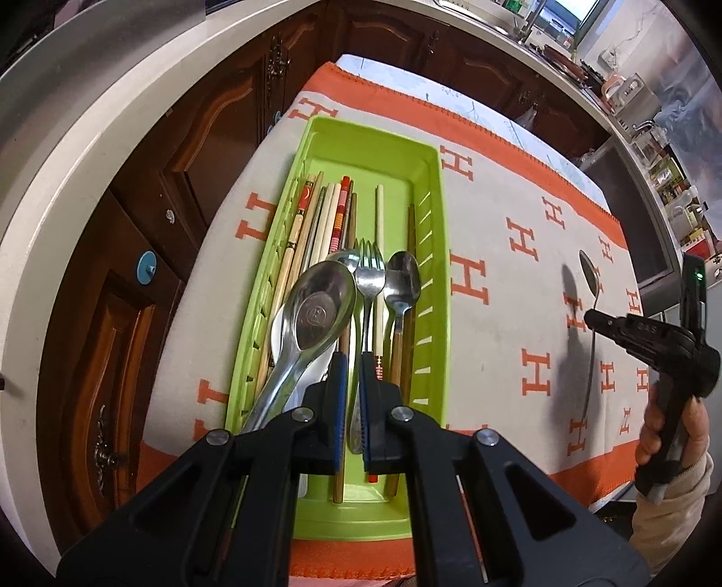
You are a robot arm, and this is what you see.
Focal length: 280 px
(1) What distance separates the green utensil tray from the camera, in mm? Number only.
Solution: 211
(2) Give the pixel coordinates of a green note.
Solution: Not found
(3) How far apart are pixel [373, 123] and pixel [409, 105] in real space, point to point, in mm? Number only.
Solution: 85
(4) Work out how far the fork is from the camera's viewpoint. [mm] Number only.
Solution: 188
